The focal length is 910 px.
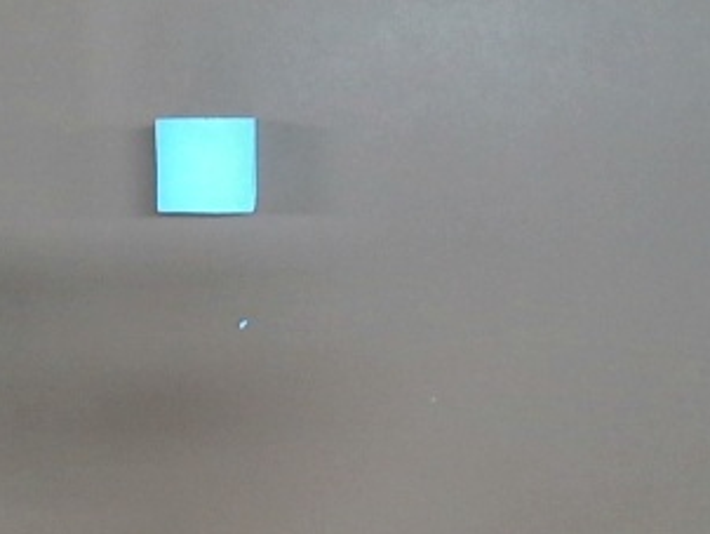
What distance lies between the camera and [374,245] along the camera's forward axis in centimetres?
63.6

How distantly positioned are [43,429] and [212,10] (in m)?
0.319

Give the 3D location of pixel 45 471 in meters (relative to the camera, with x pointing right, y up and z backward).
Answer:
(-0.225, -0.149, -0.645)

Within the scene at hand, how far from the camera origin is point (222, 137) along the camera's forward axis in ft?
1.837

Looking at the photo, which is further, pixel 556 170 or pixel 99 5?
pixel 556 170

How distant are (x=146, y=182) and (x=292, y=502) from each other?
0.831 feet

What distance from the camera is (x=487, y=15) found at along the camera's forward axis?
0.617 metres

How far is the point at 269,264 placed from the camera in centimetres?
63.3

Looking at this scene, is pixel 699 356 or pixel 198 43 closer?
pixel 198 43

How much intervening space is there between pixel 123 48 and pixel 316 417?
290mm

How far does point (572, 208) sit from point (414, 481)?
8.82 inches

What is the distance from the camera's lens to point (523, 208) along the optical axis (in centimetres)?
64.0

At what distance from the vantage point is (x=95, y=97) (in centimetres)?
60.6

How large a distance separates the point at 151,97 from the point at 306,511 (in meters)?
0.316

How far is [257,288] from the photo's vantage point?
2.084 feet

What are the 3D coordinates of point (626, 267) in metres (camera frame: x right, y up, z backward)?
(0.188, 0.000, -0.651)

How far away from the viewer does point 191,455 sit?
65.1 centimetres

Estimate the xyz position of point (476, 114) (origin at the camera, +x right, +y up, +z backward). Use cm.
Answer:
(8.1, 10.4, -62.7)

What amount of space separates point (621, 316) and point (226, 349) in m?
0.279

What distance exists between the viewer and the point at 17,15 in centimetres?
59.3

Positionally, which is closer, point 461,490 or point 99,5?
point 99,5
